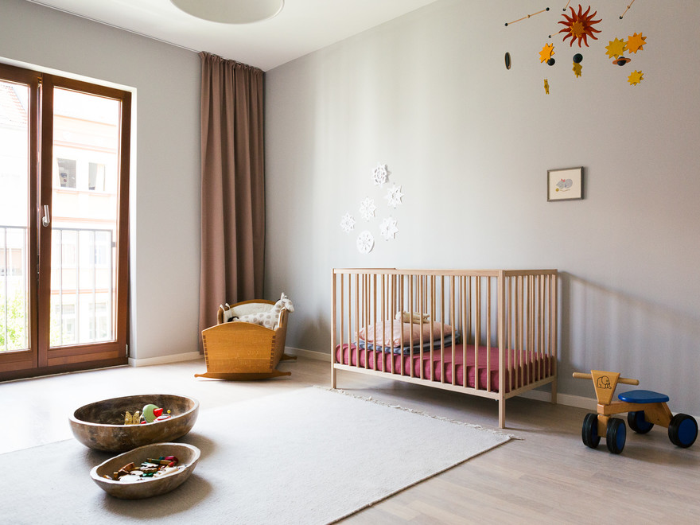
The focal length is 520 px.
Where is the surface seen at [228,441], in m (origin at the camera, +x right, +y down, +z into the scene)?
(-0.55, 0.81, 2.36)

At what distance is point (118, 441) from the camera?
6.74 feet

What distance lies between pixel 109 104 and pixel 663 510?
4.35 metres

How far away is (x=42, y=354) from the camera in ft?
12.3

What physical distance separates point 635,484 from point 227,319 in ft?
9.94

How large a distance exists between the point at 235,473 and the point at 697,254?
2377 millimetres

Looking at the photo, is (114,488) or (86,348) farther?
(86,348)

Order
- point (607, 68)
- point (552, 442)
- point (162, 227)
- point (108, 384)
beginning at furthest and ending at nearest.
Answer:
point (162, 227) > point (108, 384) > point (607, 68) > point (552, 442)

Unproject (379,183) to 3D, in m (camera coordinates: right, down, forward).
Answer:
(0.23, -0.60, 3.97)

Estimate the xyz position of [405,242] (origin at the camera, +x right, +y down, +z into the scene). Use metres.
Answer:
(0.40, -0.15, 3.81)

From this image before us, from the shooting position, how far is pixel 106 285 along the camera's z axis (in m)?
4.20

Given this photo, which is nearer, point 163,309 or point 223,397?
point 223,397

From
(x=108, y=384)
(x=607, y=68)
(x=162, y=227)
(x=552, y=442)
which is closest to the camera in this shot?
(x=552, y=442)

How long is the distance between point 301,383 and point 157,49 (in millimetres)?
2932

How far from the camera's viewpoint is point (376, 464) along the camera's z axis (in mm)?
2094

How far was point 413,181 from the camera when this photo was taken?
375 centimetres

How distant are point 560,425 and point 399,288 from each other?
3.66 ft

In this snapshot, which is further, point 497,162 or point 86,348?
point 86,348

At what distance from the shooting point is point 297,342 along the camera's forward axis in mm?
4678

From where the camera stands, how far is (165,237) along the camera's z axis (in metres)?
4.31

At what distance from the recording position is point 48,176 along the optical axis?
377 centimetres

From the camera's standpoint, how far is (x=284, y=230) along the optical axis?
188 inches

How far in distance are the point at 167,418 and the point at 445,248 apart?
2100 mm
